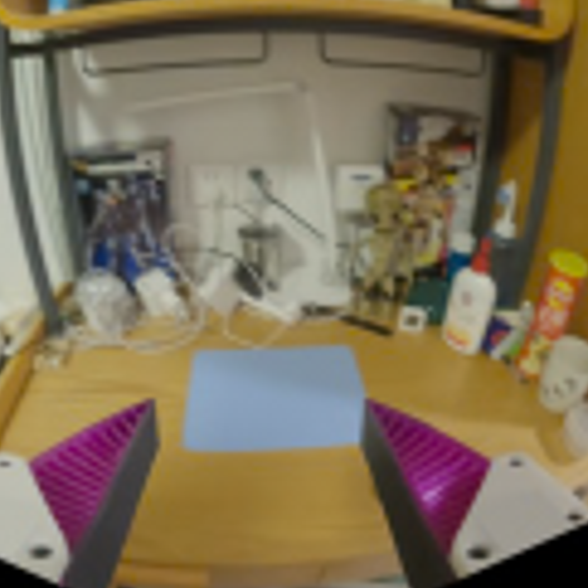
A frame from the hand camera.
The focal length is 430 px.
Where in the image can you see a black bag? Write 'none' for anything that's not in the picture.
none
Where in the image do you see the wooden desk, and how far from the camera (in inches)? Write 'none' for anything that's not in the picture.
(x=255, y=517), 18.1 inches
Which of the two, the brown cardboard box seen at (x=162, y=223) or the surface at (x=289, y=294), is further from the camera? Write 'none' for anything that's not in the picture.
none
